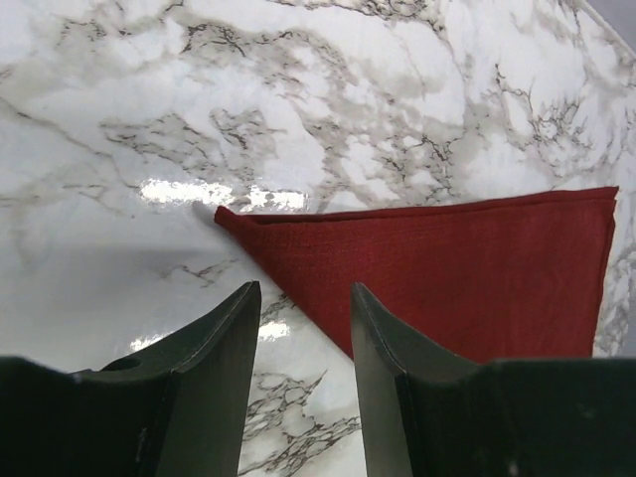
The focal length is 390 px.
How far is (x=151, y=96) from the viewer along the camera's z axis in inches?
5.76

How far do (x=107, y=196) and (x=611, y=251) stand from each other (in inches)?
22.14

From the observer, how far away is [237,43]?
162 mm

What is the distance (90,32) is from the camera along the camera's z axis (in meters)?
0.132

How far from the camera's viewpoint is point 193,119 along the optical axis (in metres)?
0.157

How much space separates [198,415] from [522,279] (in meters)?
0.341

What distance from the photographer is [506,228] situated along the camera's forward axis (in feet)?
1.025

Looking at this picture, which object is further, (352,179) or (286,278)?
(352,179)

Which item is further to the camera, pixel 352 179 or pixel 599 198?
pixel 599 198

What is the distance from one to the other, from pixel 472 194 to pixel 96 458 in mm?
279

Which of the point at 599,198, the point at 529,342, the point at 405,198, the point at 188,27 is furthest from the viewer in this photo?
the point at 599,198

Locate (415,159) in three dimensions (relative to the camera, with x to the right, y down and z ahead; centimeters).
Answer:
(5.9, -5.2, 23.9)

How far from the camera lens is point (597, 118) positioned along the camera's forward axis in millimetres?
394

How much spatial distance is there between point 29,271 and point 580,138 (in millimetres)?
445

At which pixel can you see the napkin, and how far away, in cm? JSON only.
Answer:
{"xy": [447, 269], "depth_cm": 27.5}

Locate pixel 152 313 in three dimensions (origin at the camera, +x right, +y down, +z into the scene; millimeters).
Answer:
(-69, 29, 160)

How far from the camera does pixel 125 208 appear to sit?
0.147m

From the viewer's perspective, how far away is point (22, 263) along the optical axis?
13.1 centimetres
